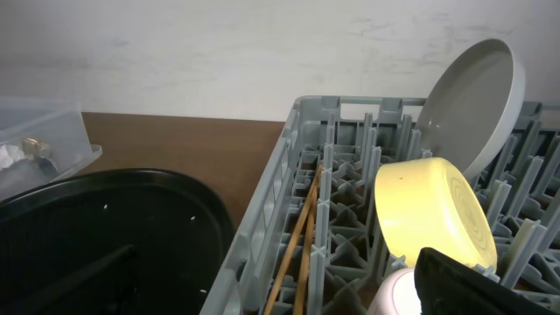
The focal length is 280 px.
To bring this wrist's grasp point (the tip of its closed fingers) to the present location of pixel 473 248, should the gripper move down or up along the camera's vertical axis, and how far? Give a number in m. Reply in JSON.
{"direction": "down", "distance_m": 0.025}

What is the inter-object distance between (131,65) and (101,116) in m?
0.167

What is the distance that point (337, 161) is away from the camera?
1.480ft

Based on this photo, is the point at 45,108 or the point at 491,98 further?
the point at 45,108

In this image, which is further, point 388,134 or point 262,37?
point 262,37

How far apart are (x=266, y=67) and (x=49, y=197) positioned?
43.9cm

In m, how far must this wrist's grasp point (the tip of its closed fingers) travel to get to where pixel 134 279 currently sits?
0.046

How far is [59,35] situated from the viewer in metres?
0.664

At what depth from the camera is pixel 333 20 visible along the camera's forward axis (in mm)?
530

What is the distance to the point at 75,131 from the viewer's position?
48.0cm

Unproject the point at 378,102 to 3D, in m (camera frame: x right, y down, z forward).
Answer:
(0.164, -0.087, 0.460)

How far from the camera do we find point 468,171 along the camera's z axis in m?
0.276

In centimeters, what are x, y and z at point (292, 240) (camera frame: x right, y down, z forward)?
(1.7, 9.1, 30.9)

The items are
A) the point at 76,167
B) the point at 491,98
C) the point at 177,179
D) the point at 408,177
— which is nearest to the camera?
the point at 408,177

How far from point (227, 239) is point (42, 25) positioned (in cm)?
72.2

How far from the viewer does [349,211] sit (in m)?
0.340

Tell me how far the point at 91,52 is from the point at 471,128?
0.777m

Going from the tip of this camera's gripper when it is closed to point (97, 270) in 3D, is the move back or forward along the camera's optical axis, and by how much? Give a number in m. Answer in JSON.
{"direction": "back", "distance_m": 0.022}

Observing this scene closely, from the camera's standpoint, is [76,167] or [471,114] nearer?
[471,114]

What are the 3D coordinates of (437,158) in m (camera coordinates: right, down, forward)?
(0.135, 0.002, 0.237)

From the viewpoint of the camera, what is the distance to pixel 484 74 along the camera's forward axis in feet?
1.073

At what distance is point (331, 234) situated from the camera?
0.315 meters

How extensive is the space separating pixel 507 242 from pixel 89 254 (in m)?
0.464

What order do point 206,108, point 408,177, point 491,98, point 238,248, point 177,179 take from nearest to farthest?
point 238,248 < point 408,177 < point 491,98 < point 177,179 < point 206,108

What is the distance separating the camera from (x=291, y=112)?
41.6 cm

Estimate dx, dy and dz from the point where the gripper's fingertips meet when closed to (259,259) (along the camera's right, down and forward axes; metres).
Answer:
(-0.015, 0.052, 0.144)

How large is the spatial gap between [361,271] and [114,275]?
242 millimetres
